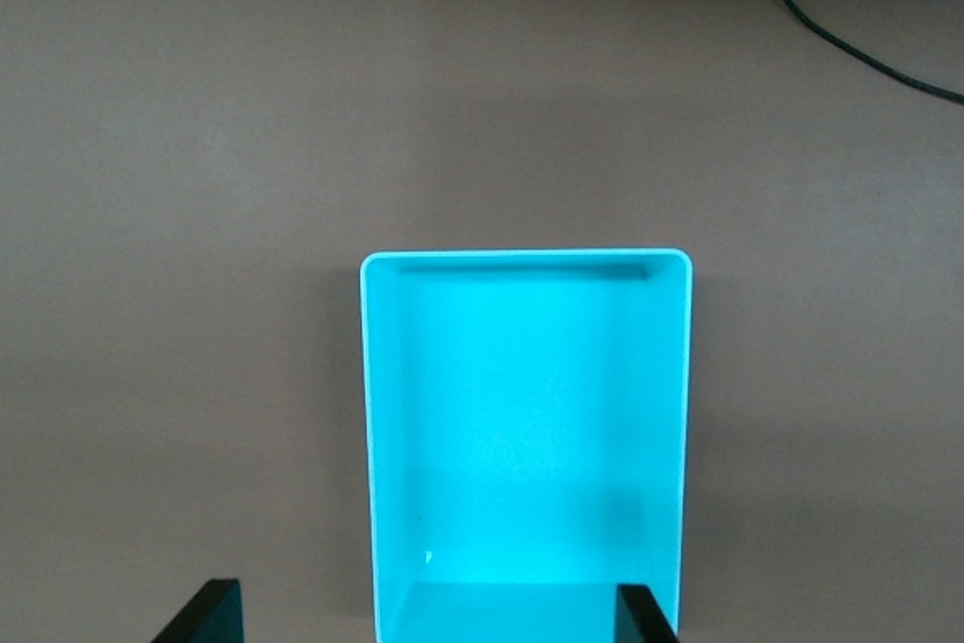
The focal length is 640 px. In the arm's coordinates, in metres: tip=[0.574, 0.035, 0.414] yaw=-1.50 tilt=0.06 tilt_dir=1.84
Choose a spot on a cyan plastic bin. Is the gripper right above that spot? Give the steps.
Cyan plastic bin: pixel (528, 370)
Spot straight below the gripper: (485, 374)
Error right in the picture ≈ 0.039 m
Error up in the picture ≈ 0.003 m
Picture right, in the arm's axes = (cos(yaw), sin(yaw)) = (cos(-1.50), sin(-1.50)) = (0.071, -0.997)
Picture up, in the arm's axes = (-sin(yaw), cos(yaw)) = (0.997, 0.071)
Move = error right · picture right + error up · picture up = 0.039 · (0.071, -0.997) + 0.003 · (0.997, 0.071) = (0.006, -0.039) m
Target = tip + move = (0.574, 0.035) + (0.006, -0.039) = (0.580, -0.004) m
Length of the move = √(0.006² + (-0.039)²) = 0.039 m
Lined up (within 0.02 m)? 0.039 ≥ 0.02, so no
